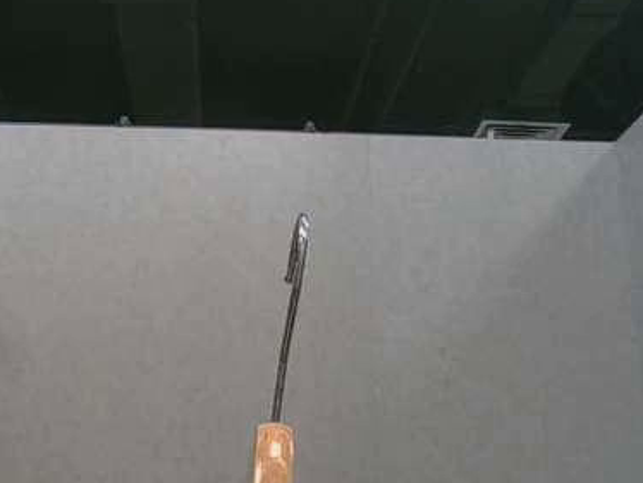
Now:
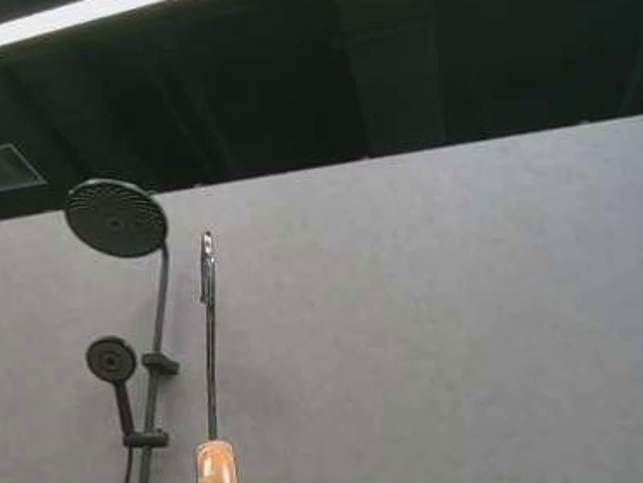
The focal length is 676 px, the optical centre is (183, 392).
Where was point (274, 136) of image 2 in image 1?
[38, 76]
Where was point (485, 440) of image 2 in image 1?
[180, 395]
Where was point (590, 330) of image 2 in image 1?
[270, 309]
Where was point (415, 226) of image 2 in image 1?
[142, 197]
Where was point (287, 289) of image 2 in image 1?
[21, 240]
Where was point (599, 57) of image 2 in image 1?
[329, 67]
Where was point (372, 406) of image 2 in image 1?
[88, 358]
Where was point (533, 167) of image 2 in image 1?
[243, 162]
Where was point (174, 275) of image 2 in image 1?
out of view
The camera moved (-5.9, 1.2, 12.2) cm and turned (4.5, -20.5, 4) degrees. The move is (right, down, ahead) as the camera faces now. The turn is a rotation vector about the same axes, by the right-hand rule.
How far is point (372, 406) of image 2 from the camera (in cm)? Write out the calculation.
Match in image 1: (88, 358)
Lens distortion: small
Corrected for the turn = (88, 358) rotated by (-4.5, 20.5, -4) degrees = (332, 410)
Disparity in x = 332 - 372 = -40 px
Pixels from centre = 332 - 183 = 149 px
Depth = (focal length × move right - pixels from centre × move ahead) / disparity = (676 × (-5.9) - 149 × 12.2) / (-40) = (-3988.4 - 1817.8) / (-40) = -5806.2 / (-40) = 145.2 cm
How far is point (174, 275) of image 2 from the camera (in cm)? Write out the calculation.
Match in image 1: out of view, so can't triangulate
Depth by eye ≈ 173.7 cm
